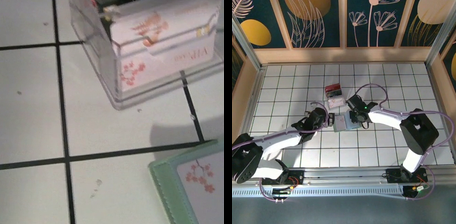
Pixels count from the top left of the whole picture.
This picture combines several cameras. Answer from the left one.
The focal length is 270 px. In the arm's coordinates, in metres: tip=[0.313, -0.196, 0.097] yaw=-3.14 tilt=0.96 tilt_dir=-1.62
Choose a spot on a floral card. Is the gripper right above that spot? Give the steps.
Floral card: at (213, 194)
Where the gripper would land: (88, 216)
Error right in the image ≈ 0.081 m
Error up in the image ≈ 0.012 m
Image right, in the arm's axes = (cos(yaw), sin(yaw)) = (cos(-3.14), sin(-3.14)) = (-1.000, -0.002)
Image up, in the arm's axes = (-sin(yaw), cos(yaw)) = (0.002, -1.000)
Move = error right * image right + error up * image up = 0.081 * (-1.000, -0.002) + 0.012 * (0.002, -1.000) = (-0.081, -0.012) m
Target = tip + move = (0.313, -0.196) + (-0.081, -0.012) = (0.232, -0.208) m
Distance to move = sqrt((-0.081)^2 + (-0.012)^2) = 0.082 m
Lined up (within 0.02 m)? 0.082 >= 0.02, so no
